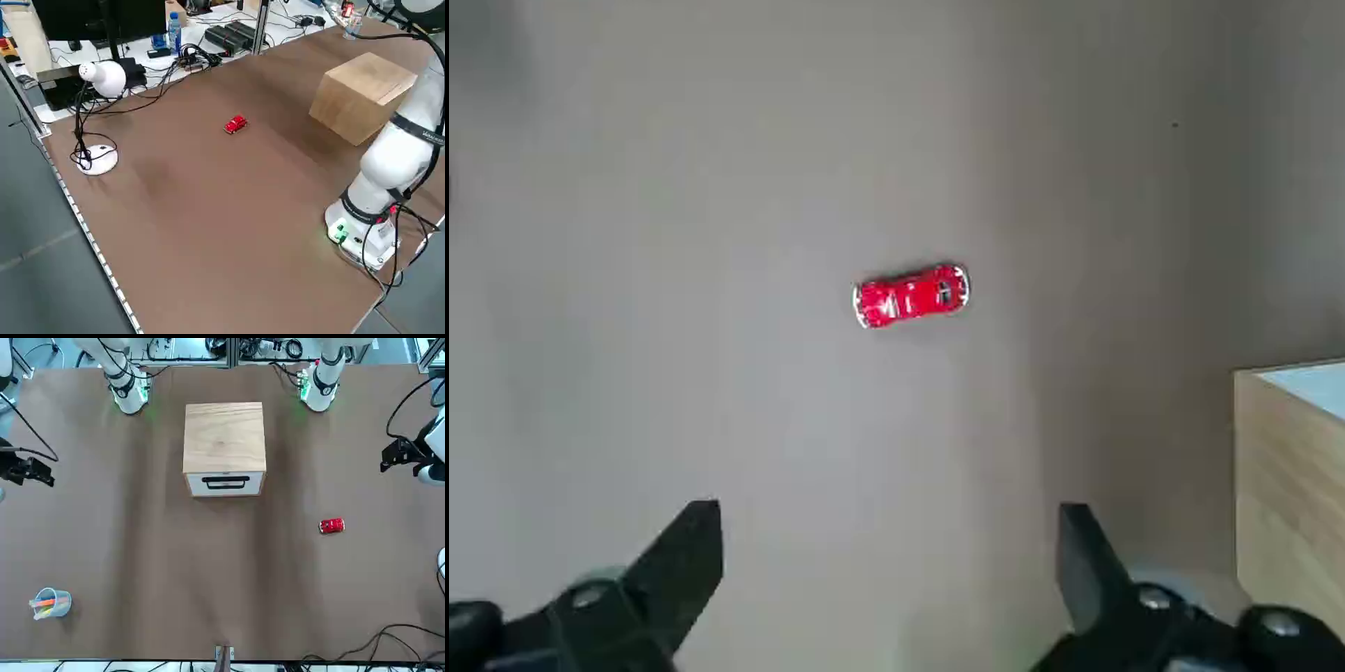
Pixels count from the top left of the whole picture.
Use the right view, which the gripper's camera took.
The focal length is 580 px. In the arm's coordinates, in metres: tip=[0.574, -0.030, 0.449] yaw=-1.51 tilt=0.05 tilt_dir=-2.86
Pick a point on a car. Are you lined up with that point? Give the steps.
Car: pixel (910, 294)
Going straight down, the gripper lands at: (917, 301)
Error right in the image ~ -0.008 m
Error up in the image ~ 0.007 m
Image right, in the arm's axes = (cos(yaw), sin(yaw)) = (cos(-1.51), sin(-1.51)) = (0.061, -0.998)
Image up, in the arm's axes = (-sin(yaw), cos(yaw)) = (0.998, 0.061)
Move = error right * image right + error up * image up = -0.008 * (0.061, -0.998) + 0.007 * (0.998, 0.061) = (0.006, 0.008) m
Target = tip + move = (0.574, -0.030) + (0.006, 0.008) = (0.580, -0.022) m
Length of the move = sqrt(0.006**2 + 0.008**2) = 0.010 m
Lined up (within 0.02 m)? 0.010 < 0.02, so yes
